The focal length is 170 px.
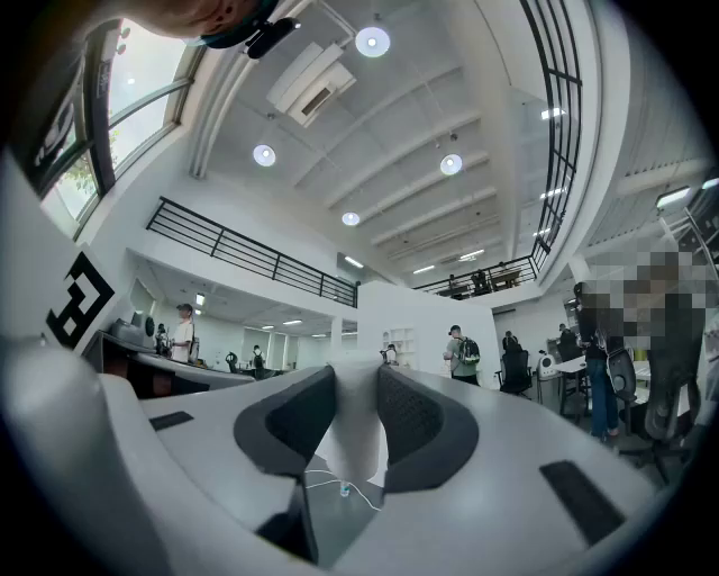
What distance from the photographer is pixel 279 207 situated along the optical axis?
4.643 meters

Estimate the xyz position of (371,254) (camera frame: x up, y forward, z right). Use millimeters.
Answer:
(1449, 7907, 516)

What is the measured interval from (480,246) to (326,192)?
765.5cm

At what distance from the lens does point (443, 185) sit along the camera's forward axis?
510.6 cm

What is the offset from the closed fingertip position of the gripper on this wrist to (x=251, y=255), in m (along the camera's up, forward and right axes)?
(0.778, 3.610, -2.666)

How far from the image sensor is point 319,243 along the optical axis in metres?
5.681

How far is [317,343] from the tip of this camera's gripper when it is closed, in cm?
1055.9

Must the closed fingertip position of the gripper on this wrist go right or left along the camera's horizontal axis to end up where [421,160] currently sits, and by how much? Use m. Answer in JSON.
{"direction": "right", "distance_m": 1.908}

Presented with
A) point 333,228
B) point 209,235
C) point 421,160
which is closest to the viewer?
point 209,235

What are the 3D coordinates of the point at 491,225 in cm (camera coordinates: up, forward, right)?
(269.0, 628.3, 587.8)

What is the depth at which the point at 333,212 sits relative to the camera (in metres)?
6.406

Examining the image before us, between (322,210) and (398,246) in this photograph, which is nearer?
(322,210)

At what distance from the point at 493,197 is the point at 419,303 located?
16.973ft

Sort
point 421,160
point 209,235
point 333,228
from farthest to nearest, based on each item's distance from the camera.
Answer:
1. point 333,228
2. point 421,160
3. point 209,235

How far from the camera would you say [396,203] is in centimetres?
587.5

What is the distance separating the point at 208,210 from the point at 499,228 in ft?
35.047

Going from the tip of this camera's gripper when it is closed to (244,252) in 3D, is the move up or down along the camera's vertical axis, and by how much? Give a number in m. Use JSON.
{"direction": "up", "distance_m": 0.841}

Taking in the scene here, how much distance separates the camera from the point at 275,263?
422.8cm

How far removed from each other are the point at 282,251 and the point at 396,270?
6453 mm

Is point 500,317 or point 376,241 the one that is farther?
point 376,241

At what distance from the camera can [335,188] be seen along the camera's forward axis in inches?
210.22

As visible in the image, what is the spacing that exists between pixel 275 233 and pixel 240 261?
4.459ft

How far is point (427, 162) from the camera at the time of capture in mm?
4447

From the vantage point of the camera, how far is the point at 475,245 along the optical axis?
761.2cm

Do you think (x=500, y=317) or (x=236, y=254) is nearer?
(x=236, y=254)

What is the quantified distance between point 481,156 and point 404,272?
23.159 feet

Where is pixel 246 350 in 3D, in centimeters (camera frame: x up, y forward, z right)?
(-332.5, 746.2, -582.8)
